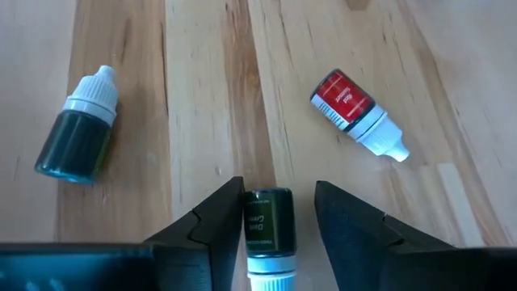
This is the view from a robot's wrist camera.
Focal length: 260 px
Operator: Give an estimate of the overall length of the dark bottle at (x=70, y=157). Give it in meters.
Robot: 0.048
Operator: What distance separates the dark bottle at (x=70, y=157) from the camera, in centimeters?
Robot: 9.2
